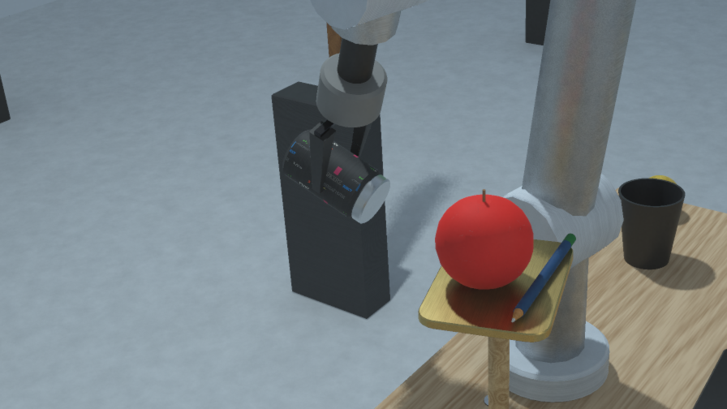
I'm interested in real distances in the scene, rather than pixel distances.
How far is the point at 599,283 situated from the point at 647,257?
0.241 ft

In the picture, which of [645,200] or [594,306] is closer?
[594,306]

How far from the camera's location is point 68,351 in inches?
104.40

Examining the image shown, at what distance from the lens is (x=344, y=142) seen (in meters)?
2.49

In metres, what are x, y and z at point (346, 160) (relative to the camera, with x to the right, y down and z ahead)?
(-0.022, -0.055, 1.283)

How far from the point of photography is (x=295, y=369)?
2.52 metres

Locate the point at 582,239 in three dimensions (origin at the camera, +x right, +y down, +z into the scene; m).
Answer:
(0.218, 0.035, 1.015)

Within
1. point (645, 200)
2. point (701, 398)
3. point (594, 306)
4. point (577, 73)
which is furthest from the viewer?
point (645, 200)

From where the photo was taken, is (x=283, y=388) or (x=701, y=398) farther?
(x=283, y=388)

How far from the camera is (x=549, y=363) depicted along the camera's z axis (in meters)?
1.09

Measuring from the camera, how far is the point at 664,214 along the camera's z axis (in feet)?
4.16

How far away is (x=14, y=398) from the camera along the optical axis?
2.49 m

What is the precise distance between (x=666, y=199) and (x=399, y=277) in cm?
160.0

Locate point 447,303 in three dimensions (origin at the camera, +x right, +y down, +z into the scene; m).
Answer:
(0.068, 0.080, 0.823)

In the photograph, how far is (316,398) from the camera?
2.42m

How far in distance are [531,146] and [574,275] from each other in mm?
148

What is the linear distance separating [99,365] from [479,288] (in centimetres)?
195.2

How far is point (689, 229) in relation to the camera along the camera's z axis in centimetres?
140.2

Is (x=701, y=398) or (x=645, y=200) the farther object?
(x=645, y=200)

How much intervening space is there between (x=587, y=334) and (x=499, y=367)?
0.936 ft

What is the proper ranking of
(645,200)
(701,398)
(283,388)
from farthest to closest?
(283,388), (645,200), (701,398)

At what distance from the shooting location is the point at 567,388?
1.08 m

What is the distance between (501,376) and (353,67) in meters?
0.41
